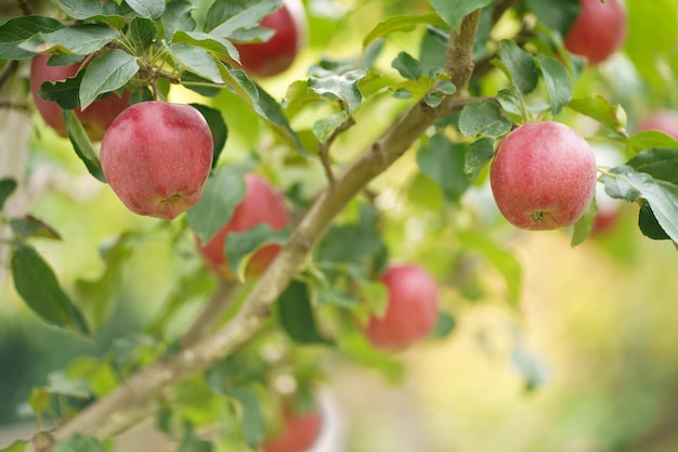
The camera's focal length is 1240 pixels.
| the leaf near (72, 39) z-depth | 32.3 inches |
| the ripe red apple near (157, 157) camera distance | 33.1 inches |
| the point at (120, 127) depth from viewpoint | 33.0 inches |
| distance from camera to the point at (182, 196) | 34.2 inches |
| real distance the leaf near (72, 39) to the point at (560, 1) | 19.0 inches |
| the point at (224, 381) range from camera | 47.2 inches |
| range the point at (182, 196) to the ripe red apple near (157, 157) | 1.6 inches |
| Euclidean distance the point at (120, 127) to the point at (224, 381) | 16.5 inches |
